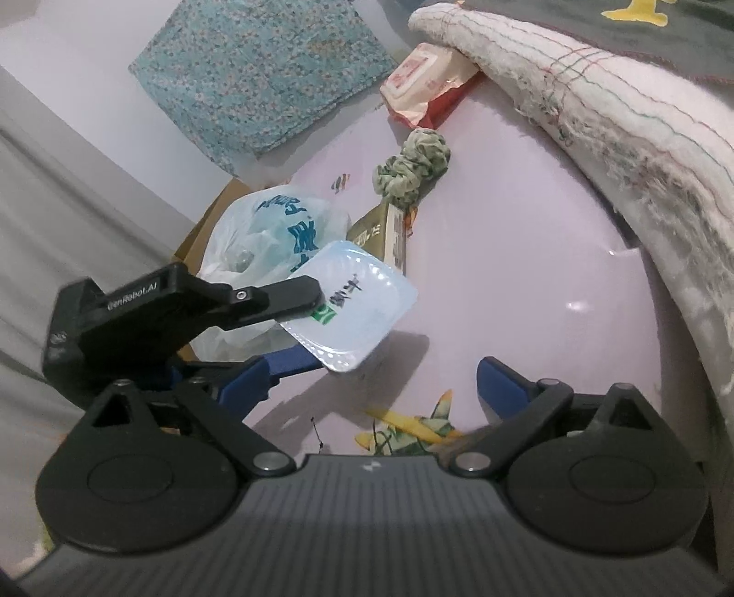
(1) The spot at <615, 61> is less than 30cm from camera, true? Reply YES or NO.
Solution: YES
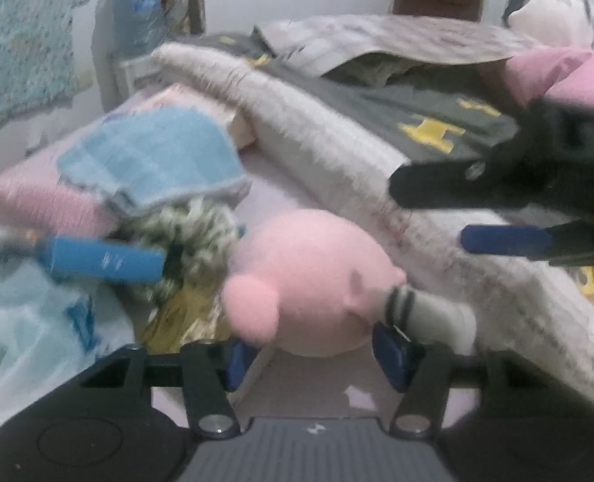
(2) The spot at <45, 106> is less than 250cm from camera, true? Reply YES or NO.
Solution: YES
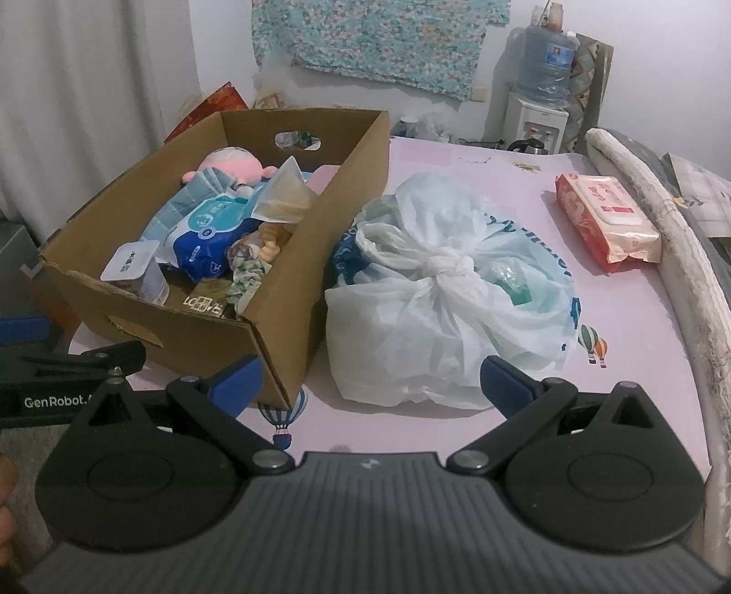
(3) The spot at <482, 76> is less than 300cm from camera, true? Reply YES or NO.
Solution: YES
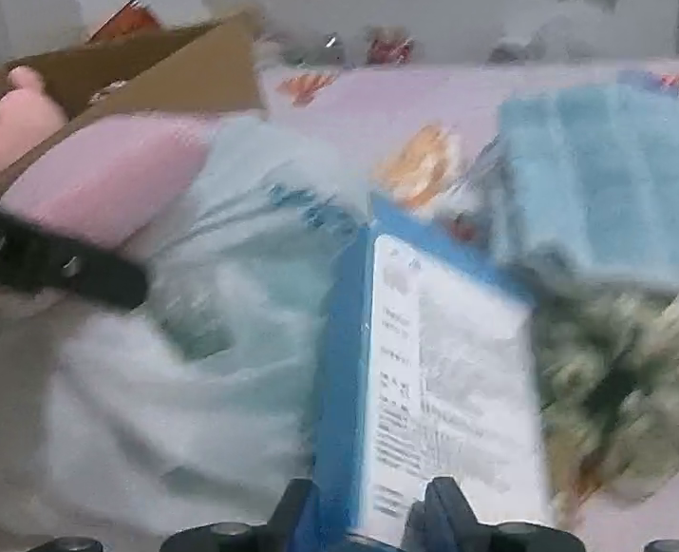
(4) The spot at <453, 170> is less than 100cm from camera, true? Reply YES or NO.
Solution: YES
